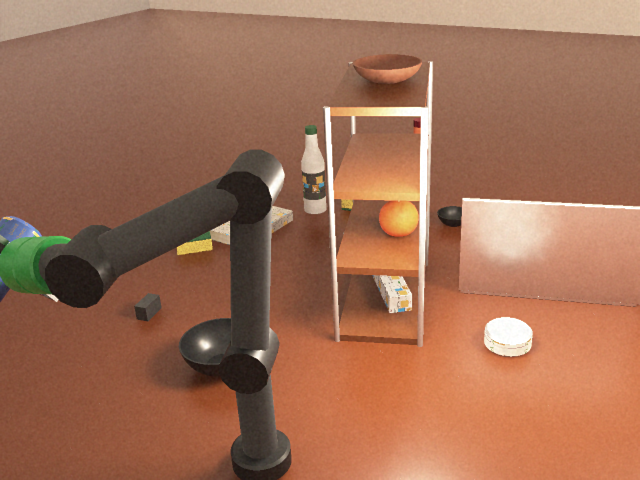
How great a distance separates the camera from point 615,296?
1.39 metres

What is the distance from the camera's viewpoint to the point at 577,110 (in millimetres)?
2553

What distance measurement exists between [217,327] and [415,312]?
389mm

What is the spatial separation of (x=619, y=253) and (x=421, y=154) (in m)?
0.48

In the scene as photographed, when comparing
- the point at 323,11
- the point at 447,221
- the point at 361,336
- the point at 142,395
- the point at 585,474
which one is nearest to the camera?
the point at 585,474

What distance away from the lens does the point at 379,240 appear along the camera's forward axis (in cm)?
134.8

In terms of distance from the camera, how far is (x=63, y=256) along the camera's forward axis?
2.464 ft

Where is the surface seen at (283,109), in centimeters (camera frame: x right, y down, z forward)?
(-14.4, -51.4, 275.1)

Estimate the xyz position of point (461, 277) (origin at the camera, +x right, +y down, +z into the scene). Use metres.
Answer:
(0.293, 0.078, 1.444)

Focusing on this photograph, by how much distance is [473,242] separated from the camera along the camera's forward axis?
1.39 metres

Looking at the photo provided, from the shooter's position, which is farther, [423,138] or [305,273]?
[305,273]

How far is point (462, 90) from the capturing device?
2.87 meters

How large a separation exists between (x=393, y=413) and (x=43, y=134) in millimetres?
1987

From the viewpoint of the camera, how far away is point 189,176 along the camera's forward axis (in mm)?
2150

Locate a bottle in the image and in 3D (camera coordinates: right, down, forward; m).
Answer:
(313, 174), at (-0.017, -0.170, 1.807)

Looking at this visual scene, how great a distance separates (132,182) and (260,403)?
131.4 centimetres

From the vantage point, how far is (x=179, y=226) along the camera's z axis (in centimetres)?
80.1

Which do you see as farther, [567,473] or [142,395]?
[142,395]
